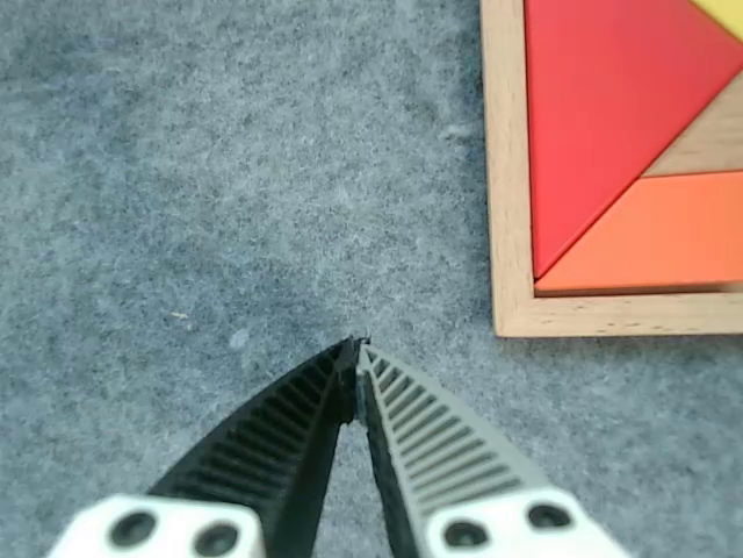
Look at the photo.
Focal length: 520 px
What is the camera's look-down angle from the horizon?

81°

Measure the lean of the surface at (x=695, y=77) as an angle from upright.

89°

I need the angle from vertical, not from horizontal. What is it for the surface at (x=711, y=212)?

89°

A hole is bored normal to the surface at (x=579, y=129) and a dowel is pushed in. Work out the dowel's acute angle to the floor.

87°

